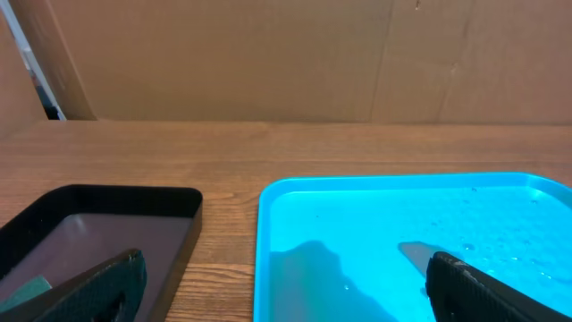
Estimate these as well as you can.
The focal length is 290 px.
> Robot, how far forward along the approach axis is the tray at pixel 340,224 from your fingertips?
207 millimetres.
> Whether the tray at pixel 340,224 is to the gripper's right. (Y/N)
Y.
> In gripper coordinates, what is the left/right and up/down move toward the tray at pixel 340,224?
64 millimetres right and 146 millimetres down.
